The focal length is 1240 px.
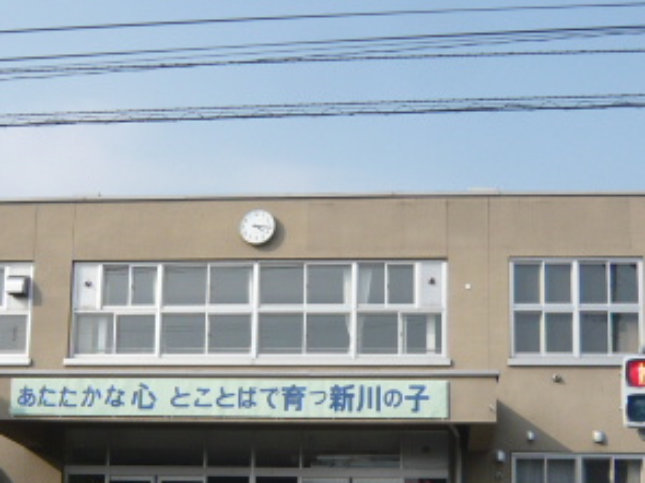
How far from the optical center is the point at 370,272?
80.6 ft

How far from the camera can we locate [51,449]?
24328mm

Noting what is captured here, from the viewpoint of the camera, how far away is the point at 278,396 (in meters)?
21.8

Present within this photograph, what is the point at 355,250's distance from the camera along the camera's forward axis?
24531mm

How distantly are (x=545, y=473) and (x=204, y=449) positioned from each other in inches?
261

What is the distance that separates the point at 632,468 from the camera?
23221 mm

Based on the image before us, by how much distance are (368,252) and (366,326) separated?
146 cm

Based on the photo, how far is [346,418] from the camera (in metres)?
21.6

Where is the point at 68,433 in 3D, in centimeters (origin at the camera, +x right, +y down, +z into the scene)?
(-500, 379, 2431)

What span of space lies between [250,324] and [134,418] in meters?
3.52

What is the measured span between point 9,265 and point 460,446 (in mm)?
9813

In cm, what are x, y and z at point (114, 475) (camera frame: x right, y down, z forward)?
(-411, 461, 2427)

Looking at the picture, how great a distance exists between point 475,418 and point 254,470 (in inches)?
198

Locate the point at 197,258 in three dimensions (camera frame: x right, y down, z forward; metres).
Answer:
(-2.49, 0.36, 24.96)

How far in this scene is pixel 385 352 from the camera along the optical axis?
24.1m

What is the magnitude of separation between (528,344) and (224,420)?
242 inches

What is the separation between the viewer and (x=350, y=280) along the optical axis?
24.5 m

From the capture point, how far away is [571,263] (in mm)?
24169
